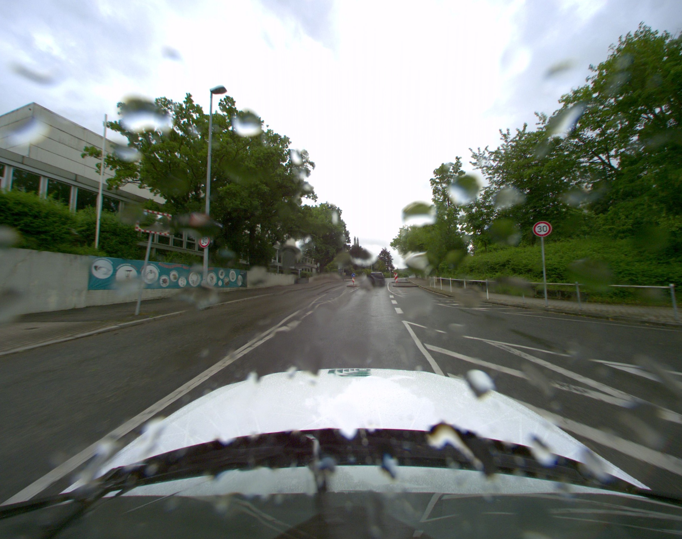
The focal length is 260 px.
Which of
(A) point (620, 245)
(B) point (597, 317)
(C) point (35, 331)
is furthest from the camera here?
(A) point (620, 245)

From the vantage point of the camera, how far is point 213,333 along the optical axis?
6706 mm

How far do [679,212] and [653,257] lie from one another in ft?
8.14

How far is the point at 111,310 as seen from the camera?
33.7ft

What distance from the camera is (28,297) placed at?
9.50 meters

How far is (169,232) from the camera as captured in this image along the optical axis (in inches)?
376

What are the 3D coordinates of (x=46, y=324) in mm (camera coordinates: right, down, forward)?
(-8139, 1504, 7391)

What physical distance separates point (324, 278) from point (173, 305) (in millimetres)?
35646

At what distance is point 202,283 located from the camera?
17.7 metres

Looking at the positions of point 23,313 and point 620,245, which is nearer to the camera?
point 23,313

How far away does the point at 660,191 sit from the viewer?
884 centimetres

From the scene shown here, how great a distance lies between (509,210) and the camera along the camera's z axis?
60.5 ft

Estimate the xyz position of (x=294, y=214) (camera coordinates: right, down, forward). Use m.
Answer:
(-3.41, -4.03, 19.39)

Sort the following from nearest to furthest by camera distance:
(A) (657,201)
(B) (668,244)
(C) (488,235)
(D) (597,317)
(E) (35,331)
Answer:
(E) (35,331)
(D) (597,317)
(A) (657,201)
(B) (668,244)
(C) (488,235)

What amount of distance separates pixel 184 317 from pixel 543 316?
11982 millimetres

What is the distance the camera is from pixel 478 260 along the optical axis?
61.6ft

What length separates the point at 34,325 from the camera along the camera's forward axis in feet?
23.7

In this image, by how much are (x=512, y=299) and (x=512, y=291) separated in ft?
6.35

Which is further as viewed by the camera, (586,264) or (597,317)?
(586,264)

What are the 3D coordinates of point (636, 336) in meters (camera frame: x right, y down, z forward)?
(6.57, 1.48, 5.71)

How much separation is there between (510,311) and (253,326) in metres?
9.10

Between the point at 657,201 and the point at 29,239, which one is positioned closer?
the point at 657,201

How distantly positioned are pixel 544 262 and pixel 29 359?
17967 mm
